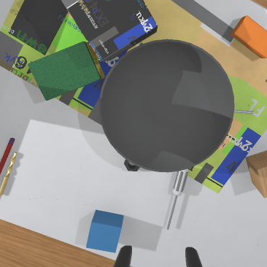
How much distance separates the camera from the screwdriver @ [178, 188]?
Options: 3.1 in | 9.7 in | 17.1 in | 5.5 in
17.1 in
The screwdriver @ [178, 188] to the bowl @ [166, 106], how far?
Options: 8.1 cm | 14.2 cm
14.2 cm
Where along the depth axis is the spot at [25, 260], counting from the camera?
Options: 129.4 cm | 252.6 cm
129.4 cm
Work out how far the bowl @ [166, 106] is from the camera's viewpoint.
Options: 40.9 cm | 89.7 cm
40.9 cm
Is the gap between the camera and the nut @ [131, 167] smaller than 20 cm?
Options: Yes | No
No
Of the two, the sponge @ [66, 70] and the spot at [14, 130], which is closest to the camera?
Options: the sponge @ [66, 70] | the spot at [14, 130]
the sponge @ [66, 70]
